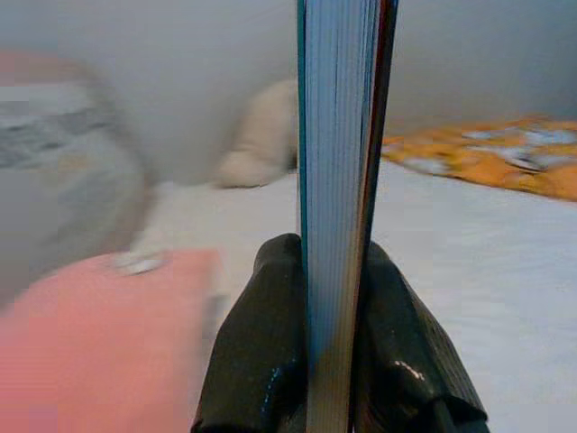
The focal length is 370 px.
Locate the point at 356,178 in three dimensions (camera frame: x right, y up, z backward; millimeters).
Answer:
(12, 7, -67)

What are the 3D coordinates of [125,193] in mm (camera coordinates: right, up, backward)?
(-404, 61, -895)

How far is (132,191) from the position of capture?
930mm

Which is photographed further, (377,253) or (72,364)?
(72,364)

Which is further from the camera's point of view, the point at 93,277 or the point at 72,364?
the point at 93,277

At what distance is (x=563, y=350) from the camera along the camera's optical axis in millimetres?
405

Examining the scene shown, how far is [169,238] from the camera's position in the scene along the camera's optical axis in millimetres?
819

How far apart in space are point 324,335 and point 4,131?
71.8cm

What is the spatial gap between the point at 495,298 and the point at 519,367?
12.7 cm

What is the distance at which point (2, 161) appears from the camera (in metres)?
0.554

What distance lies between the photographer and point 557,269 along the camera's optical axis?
1.792 ft

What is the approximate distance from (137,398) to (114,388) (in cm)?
2.2

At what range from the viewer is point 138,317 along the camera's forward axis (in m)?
0.366

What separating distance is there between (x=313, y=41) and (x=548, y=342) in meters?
0.491

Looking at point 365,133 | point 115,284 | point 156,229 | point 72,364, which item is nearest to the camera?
point 365,133

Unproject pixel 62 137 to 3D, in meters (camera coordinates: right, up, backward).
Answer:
(-0.475, 0.168, -0.757)

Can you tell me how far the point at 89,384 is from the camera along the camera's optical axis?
11.48 inches

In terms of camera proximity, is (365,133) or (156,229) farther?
(156,229)

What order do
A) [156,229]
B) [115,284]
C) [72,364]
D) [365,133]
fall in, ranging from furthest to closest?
[156,229] > [115,284] > [72,364] > [365,133]

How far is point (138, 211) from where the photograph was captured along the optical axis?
91.4cm

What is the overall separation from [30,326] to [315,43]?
1.347ft

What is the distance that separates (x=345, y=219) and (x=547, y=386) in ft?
1.382

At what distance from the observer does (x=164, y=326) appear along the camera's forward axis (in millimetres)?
361
